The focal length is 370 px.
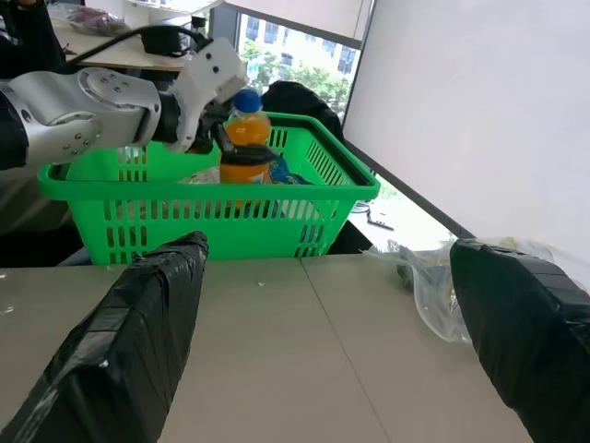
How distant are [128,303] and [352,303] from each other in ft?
1.380

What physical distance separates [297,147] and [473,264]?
621 mm

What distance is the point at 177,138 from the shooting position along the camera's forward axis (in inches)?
13.72

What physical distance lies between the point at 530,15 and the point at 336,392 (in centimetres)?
72.0

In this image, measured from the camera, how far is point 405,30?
0.923 meters

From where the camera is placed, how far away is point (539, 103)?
649 millimetres

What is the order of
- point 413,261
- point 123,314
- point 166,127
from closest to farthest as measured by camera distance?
point 123,314, point 166,127, point 413,261

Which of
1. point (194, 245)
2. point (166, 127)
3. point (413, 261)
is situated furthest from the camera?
point (413, 261)

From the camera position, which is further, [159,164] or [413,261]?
[159,164]

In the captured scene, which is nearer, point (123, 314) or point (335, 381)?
point (123, 314)

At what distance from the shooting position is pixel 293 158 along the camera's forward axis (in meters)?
0.696

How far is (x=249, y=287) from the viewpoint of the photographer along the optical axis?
1.475 ft

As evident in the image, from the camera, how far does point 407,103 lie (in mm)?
926

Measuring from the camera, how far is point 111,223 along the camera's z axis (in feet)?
1.370

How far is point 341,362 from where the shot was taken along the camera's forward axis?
15.03 inches

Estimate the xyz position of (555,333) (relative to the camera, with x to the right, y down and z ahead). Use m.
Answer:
(0.046, 0.019, 0.063)

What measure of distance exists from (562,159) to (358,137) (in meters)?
0.582

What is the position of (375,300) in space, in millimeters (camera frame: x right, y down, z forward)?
(109, 101, 472)

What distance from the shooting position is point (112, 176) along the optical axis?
1.902 feet

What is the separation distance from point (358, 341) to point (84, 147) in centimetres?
33.1

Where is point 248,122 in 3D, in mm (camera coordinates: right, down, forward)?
(-47, -109, 402)

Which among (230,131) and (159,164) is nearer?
(230,131)

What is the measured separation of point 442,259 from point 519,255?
16.11 inches
